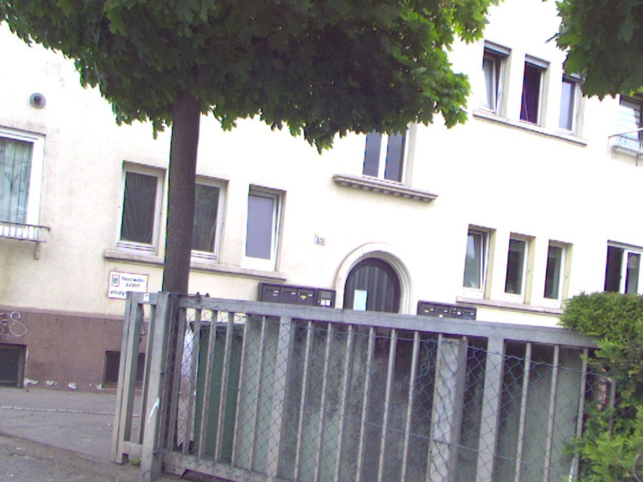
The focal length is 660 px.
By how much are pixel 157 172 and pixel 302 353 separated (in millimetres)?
5624

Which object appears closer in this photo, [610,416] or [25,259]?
[610,416]

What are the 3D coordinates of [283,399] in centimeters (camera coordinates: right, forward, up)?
(-23, 392, -92)

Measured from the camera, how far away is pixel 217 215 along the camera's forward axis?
9.34 metres

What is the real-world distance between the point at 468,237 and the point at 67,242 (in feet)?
20.0

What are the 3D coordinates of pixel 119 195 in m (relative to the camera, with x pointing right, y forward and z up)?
(-2.62, 8.71, 0.55)

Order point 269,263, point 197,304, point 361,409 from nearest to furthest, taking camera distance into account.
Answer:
point 361,409
point 197,304
point 269,263

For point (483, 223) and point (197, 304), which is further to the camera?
point (483, 223)

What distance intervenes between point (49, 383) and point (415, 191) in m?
5.82

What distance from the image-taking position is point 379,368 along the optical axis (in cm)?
380

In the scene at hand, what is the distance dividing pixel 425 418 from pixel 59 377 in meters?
6.02

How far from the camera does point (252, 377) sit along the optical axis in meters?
4.22

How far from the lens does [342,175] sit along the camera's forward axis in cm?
991

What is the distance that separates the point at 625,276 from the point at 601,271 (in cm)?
76

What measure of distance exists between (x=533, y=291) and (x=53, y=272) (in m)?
7.64

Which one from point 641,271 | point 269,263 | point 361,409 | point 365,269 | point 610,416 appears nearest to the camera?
point 610,416

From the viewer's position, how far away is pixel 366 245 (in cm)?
993

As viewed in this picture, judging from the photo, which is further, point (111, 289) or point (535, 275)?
point (535, 275)

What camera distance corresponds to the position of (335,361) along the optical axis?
3862 mm

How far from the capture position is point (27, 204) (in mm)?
8308

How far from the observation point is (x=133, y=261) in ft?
28.5

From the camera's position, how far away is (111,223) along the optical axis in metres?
8.61

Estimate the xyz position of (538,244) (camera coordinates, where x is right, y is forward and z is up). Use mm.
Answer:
(3765, 11378, -61)
